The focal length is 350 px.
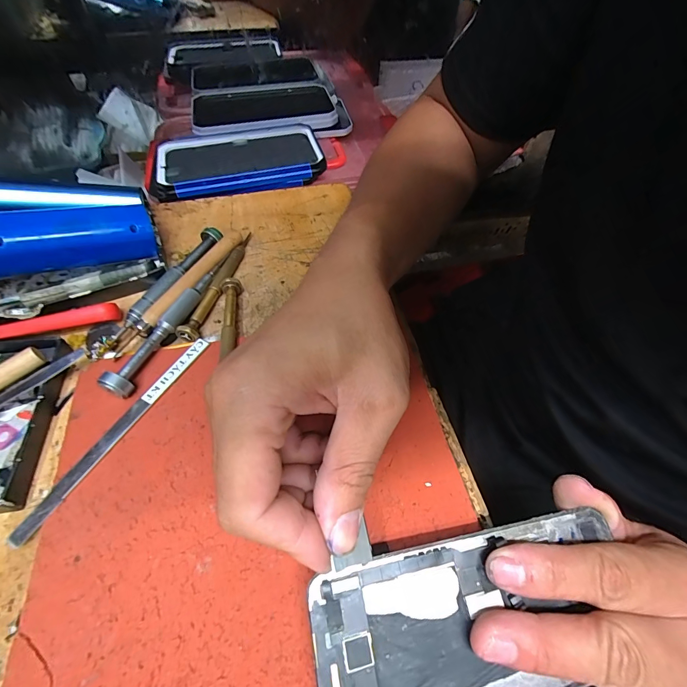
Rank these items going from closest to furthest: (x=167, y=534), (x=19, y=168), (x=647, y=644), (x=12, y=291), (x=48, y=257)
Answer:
(x=647, y=644), (x=167, y=534), (x=48, y=257), (x=12, y=291), (x=19, y=168)

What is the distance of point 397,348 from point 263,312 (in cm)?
13.1

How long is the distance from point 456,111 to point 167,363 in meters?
0.288

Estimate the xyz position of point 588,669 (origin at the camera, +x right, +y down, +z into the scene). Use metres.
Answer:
(0.088, 0.118, 0.125)

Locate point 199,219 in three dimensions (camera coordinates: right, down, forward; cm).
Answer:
(-12.5, -10.8, 30.1)

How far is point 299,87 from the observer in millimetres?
464

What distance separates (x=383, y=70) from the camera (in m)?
0.479

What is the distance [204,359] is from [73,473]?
0.085m

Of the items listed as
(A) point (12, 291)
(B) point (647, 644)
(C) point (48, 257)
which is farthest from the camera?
(A) point (12, 291)

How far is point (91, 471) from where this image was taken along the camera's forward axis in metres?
0.177

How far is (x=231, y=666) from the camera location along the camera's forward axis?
13.9 cm

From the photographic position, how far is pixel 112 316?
22.8cm

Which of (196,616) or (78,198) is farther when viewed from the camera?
(78,198)

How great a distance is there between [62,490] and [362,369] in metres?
0.163

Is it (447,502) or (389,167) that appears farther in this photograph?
(389,167)

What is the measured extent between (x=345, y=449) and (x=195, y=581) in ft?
0.303

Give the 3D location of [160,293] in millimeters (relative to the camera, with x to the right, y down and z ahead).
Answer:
(-125, -34, 238)

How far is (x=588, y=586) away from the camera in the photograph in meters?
0.136

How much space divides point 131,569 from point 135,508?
0.085 ft

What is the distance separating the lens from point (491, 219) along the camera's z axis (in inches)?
19.25

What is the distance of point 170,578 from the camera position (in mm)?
154

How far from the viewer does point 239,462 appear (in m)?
0.117

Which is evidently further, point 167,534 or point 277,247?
point 277,247
